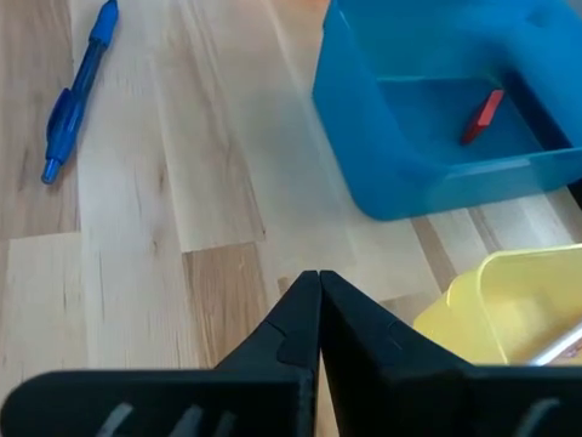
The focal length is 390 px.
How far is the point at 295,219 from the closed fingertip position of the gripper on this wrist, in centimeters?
11.0

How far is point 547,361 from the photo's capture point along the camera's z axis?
8.17 inches

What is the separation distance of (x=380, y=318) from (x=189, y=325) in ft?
0.402

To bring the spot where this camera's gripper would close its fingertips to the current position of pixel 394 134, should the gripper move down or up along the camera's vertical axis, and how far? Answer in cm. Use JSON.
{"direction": "up", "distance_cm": 5.6}

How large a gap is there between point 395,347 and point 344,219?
0.163m

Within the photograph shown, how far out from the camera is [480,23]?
273 millimetres

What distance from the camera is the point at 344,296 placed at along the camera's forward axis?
0.286 ft

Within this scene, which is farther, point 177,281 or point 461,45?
point 461,45

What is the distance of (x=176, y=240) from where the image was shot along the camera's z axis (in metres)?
0.193

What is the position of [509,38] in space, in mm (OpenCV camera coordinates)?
(163, -135, 295)

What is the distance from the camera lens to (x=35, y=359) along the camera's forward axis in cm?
15.5

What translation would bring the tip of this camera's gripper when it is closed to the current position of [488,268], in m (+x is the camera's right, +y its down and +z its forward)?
(0.076, 0.003, 0.060)

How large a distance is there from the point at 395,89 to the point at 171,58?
158mm

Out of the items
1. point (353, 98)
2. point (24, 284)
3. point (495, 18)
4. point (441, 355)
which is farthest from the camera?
point (495, 18)

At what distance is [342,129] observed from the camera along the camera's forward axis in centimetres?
22.7

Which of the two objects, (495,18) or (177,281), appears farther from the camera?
(495,18)

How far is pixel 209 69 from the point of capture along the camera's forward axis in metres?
0.253

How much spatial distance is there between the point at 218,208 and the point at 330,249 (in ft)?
0.209

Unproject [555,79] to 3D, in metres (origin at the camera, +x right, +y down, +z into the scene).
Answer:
(0.191, -0.100, 0.286)

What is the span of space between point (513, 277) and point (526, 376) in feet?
0.629

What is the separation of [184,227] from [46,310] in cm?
7.0

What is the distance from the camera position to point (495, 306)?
0.221 meters

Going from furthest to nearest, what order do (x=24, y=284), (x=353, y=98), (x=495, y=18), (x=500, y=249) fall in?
(x=495, y=18) → (x=500, y=249) → (x=353, y=98) → (x=24, y=284)

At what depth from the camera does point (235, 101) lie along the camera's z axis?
0.807 ft

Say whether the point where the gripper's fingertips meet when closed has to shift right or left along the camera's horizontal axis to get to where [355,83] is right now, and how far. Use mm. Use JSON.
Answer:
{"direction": "right", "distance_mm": 24}

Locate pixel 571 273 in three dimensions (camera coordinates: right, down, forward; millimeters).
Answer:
(149, 29, 209)

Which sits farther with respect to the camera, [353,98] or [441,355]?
[353,98]
